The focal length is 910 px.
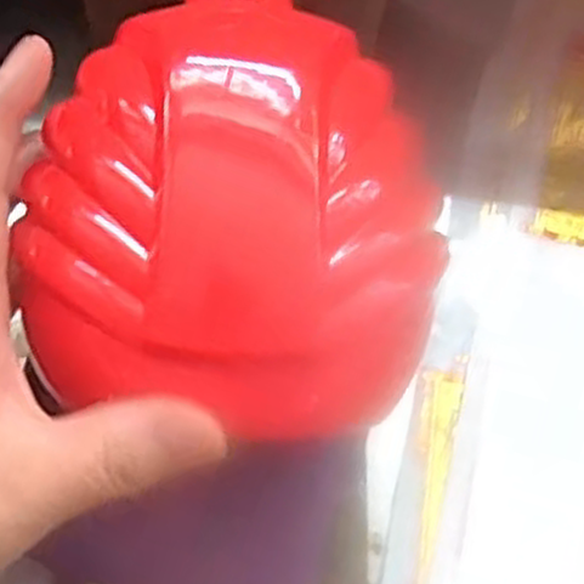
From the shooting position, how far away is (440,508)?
367 millimetres

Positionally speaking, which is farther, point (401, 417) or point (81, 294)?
point (401, 417)

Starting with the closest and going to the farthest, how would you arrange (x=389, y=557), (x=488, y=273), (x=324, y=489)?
(x=324, y=489) → (x=389, y=557) → (x=488, y=273)

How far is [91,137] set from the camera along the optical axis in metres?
0.263

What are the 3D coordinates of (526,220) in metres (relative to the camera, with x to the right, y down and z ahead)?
(0.103, -0.032, 0.409)

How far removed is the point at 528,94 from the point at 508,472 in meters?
0.171

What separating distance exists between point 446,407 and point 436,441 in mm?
15

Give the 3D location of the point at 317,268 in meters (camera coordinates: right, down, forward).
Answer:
(0.007, -0.006, 0.252)

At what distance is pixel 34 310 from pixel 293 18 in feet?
0.389

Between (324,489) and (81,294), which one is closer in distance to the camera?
(81,294)

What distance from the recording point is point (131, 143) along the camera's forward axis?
254 mm

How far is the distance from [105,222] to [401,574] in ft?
0.627

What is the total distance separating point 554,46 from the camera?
1.351 ft

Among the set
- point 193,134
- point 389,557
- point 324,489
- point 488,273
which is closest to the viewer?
point 193,134

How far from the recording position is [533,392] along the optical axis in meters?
0.388

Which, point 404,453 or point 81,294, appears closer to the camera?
point 81,294

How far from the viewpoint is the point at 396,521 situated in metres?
0.367

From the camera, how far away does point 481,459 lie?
376 millimetres

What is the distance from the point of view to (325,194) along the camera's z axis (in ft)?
0.831

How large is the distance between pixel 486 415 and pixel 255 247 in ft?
0.565

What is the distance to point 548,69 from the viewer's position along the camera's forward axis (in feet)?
1.367

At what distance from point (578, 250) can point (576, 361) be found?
0.163 ft

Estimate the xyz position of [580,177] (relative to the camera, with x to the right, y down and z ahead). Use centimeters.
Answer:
(13.0, -5.2, 41.9)
